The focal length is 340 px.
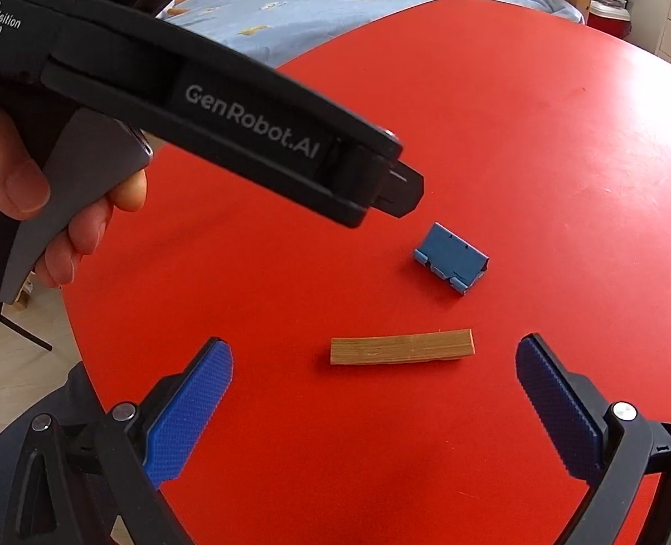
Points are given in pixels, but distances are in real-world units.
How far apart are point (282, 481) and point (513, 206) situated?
181mm

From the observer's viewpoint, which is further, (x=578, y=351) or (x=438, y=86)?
(x=438, y=86)

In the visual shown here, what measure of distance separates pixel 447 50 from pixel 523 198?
226 mm

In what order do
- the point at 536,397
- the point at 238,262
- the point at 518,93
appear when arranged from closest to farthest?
the point at 536,397 < the point at 238,262 < the point at 518,93

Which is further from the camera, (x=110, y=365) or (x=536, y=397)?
(x=110, y=365)

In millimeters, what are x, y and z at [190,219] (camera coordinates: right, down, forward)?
(-96, -33, 210)

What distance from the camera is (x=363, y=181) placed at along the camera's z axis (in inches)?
2.36

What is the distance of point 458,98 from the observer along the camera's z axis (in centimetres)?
23.8

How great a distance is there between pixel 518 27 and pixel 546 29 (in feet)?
0.17

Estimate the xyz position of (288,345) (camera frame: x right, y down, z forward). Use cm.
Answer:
(-2.1, 3.3, 15.4)

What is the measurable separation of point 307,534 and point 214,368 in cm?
7.7

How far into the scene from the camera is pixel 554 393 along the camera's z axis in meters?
0.08

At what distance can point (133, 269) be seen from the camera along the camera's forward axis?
0.643 ft

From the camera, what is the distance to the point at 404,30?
0.34m

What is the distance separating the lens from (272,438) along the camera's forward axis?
0.431ft

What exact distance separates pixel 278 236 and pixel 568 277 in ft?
0.51

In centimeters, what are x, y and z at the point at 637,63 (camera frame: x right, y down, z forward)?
(40.2, -27.6, 25.8)

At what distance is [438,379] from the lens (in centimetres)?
13.3

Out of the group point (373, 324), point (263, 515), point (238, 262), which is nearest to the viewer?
point (263, 515)

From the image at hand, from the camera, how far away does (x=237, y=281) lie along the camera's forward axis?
0.583 feet

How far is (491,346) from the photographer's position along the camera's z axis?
0.14m

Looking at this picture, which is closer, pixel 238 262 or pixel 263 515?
pixel 263 515

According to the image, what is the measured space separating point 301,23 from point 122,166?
1.980ft
